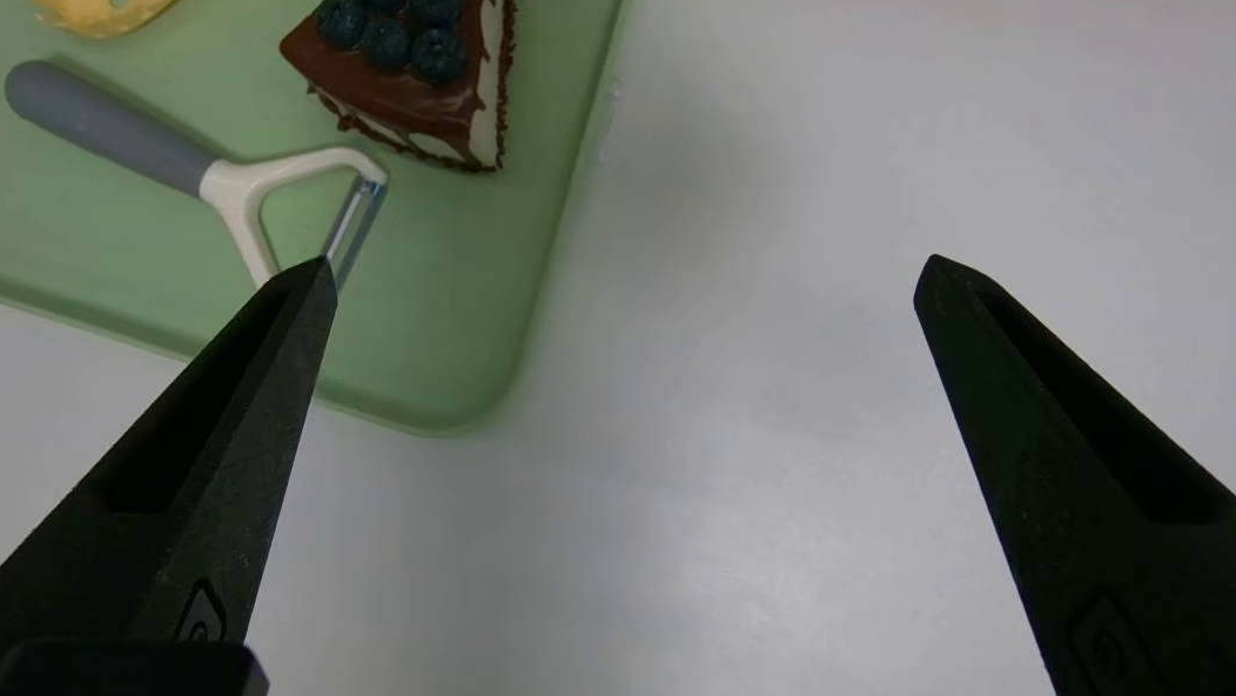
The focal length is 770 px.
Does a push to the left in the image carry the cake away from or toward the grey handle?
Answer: Toward
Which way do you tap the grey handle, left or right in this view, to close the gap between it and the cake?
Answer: Right
